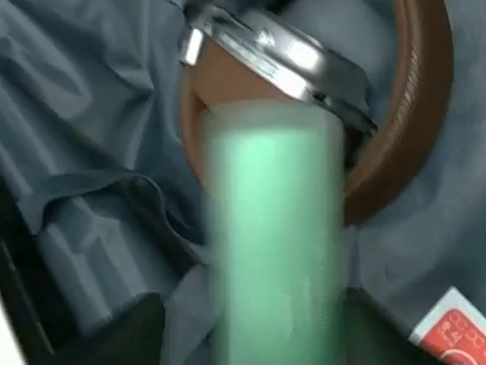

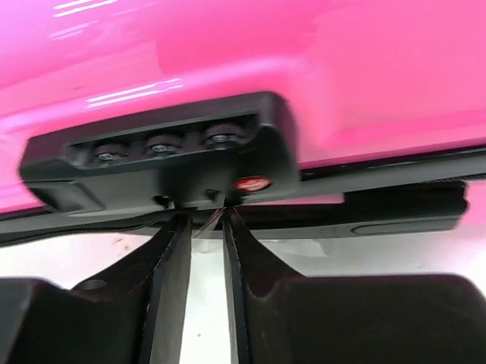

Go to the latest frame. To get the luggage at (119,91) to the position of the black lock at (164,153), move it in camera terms 0.5 inches to the right, 0.7 inches down and 0.1 inches forward.
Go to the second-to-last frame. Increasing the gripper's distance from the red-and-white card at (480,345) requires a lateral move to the left.
